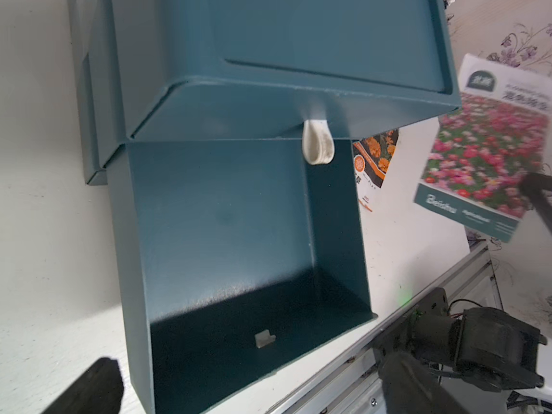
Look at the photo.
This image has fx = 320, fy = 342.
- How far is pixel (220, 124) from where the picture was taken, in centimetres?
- approx. 14.9 cm
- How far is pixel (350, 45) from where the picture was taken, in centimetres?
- approx. 14.8 cm
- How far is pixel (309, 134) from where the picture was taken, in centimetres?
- approx. 17.7 cm
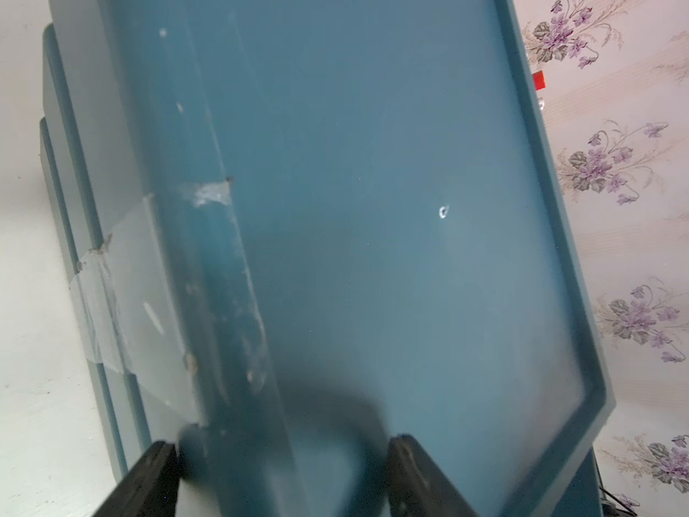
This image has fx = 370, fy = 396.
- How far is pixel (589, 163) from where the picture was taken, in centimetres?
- approx. 69.3 cm
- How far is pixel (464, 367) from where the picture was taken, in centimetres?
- approx. 13.4 cm
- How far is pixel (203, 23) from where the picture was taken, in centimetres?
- approx. 8.0 cm
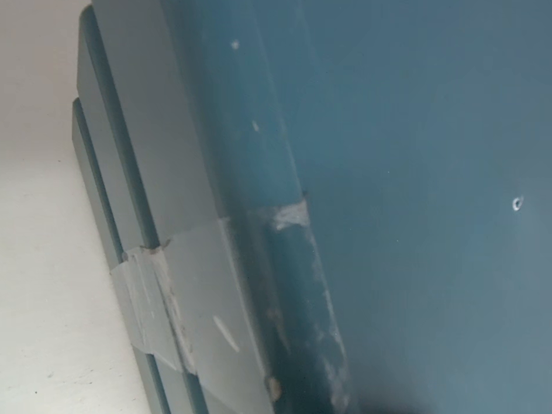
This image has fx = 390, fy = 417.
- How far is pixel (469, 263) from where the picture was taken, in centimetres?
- approx. 10.9 cm
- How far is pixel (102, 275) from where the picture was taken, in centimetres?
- approx. 27.0 cm
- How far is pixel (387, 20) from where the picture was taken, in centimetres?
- approx. 10.4 cm
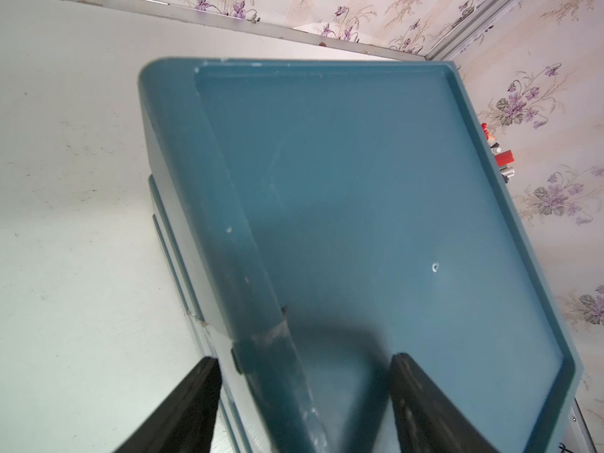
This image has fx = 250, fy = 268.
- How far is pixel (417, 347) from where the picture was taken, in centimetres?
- approx. 10.7 cm
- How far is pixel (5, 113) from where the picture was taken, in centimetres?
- approx. 23.6 cm
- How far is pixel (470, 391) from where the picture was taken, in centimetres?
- approx. 11.7 cm
